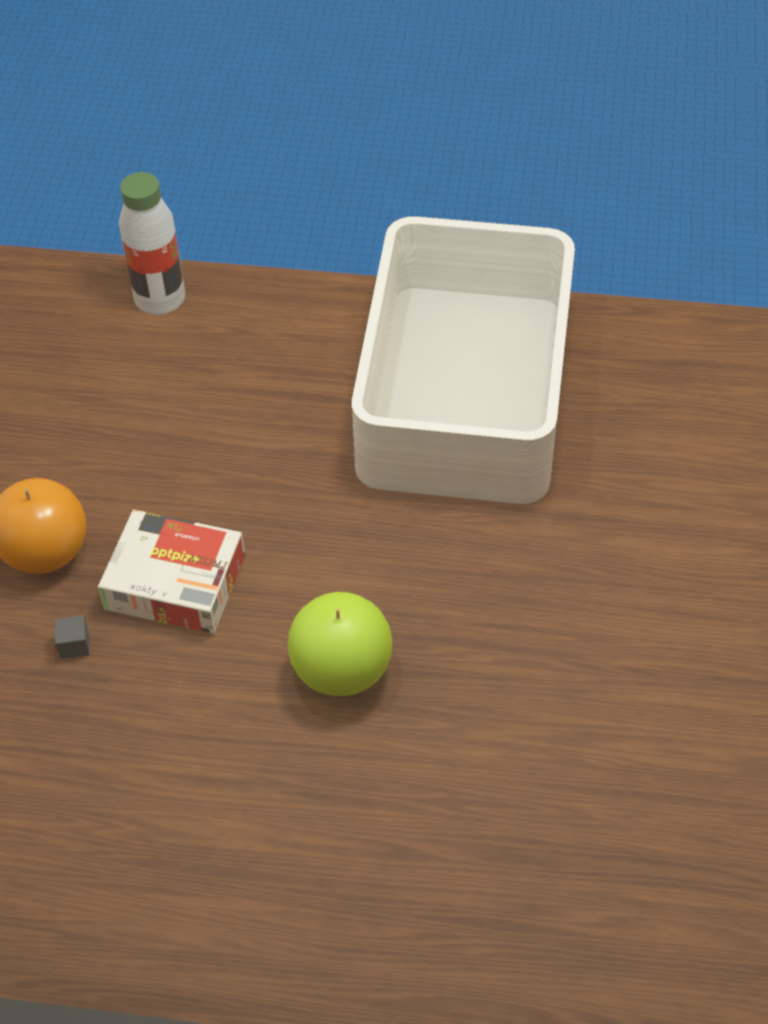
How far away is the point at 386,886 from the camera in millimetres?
1041

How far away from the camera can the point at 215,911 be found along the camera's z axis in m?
1.03

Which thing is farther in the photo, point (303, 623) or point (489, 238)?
point (489, 238)

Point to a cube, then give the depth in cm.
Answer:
(72, 637), 113.4 cm

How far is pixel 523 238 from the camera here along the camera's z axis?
1295 millimetres

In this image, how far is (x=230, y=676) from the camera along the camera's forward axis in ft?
3.73

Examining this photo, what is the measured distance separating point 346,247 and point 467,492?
1.53 metres

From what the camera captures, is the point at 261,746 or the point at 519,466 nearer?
the point at 261,746

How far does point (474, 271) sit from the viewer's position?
4.368 ft

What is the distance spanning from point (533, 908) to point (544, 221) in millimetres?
1851

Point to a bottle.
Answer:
(150,245)

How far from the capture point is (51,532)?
3.771ft

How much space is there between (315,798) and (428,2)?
2318 millimetres

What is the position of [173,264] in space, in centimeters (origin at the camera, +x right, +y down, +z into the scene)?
(-17.0, -20.0, 131.6)

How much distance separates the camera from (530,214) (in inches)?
107.52

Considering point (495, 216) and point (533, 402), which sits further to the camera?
point (495, 216)

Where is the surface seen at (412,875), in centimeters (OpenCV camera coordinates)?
(1.8, 23.4, 104.5)

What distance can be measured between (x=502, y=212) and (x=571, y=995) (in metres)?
1.92

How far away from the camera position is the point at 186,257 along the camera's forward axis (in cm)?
268.4
